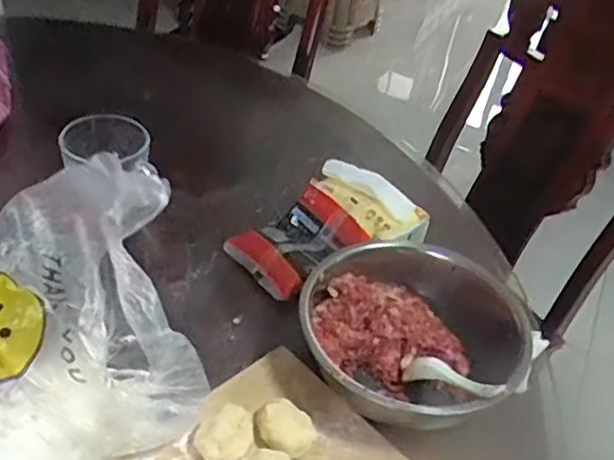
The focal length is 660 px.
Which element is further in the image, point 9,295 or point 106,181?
point 106,181

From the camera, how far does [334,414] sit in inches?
24.79

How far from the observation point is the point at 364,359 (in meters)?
0.69

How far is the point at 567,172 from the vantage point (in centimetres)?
124.9

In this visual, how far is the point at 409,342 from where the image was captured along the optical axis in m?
0.70

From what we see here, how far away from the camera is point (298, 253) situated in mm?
772

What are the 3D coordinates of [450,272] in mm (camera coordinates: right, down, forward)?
(161, 48, 736)

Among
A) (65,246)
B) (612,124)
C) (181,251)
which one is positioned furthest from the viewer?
(612,124)

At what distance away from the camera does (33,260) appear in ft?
2.02

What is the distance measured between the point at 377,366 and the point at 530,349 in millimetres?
167

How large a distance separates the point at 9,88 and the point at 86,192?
0.43 meters

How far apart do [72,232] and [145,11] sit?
1145 mm

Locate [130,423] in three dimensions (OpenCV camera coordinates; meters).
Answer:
(-0.146, 0.161, 0.544)

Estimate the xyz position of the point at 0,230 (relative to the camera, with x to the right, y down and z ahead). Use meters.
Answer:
(-0.287, 0.000, 0.612)

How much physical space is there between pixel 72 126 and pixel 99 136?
35 millimetres

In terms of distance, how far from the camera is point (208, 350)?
69.6cm

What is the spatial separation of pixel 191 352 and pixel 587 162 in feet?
2.78

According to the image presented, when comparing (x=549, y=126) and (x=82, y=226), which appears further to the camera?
(x=549, y=126)

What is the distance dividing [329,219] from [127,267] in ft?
0.86

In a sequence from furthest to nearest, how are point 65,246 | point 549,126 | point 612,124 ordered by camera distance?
point 549,126, point 612,124, point 65,246

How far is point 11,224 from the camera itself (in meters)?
0.62

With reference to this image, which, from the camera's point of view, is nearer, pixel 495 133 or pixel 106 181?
pixel 106 181

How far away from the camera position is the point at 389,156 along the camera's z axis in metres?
1.01
